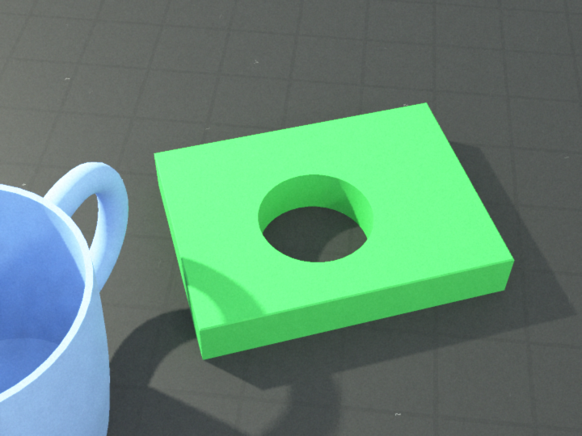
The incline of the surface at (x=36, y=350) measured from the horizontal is 0°.
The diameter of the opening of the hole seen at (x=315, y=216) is 43 mm.
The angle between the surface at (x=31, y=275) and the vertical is 5°.
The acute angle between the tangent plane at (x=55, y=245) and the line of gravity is 2°.
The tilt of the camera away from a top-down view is 40°.
